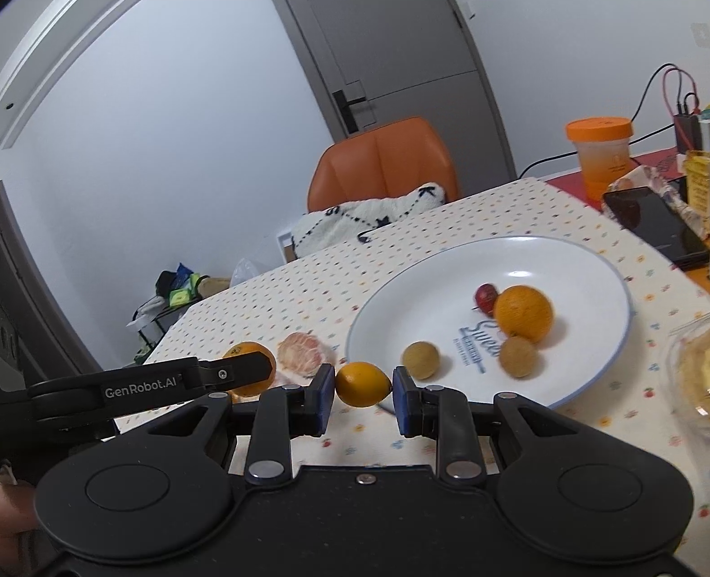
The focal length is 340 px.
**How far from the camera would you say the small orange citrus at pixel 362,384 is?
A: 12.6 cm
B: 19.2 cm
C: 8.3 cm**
A: 12.6 cm

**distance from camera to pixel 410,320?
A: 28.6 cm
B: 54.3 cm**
A: 28.6 cm

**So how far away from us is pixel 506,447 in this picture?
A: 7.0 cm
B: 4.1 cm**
A: 7.0 cm

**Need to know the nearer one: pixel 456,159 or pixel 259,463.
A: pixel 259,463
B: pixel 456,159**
A: pixel 259,463

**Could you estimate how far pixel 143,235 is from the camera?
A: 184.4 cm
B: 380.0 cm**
A: 184.4 cm

